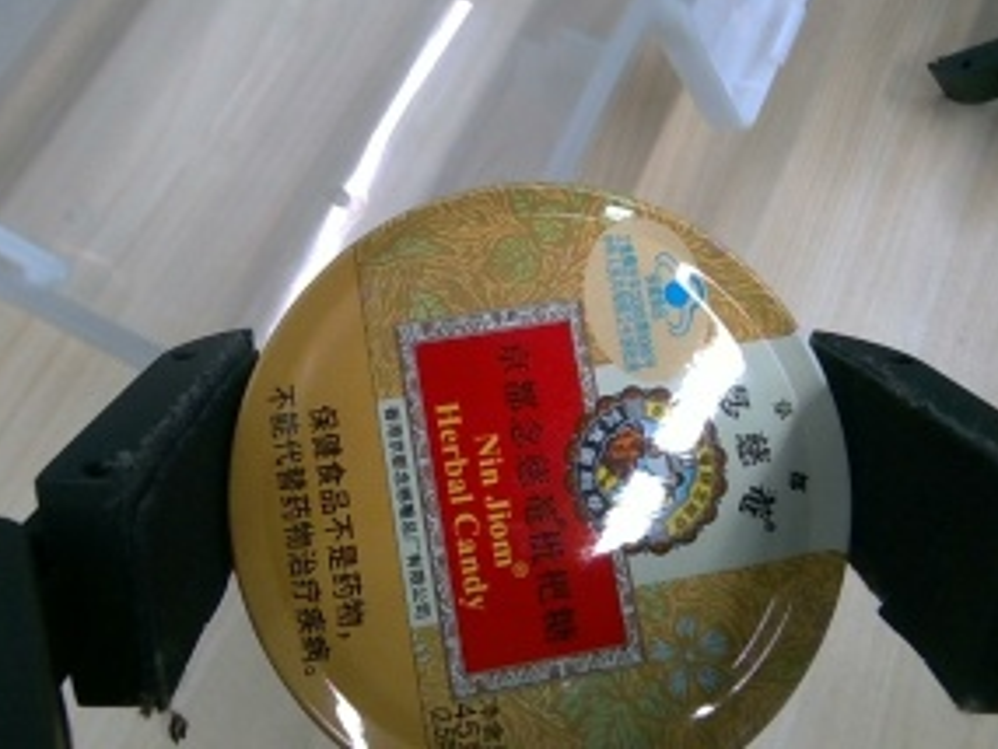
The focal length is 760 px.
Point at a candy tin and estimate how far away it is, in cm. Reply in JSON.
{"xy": [541, 491], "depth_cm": 7.8}
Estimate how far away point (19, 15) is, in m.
0.28
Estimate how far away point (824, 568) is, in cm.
7.8
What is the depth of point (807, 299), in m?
0.25
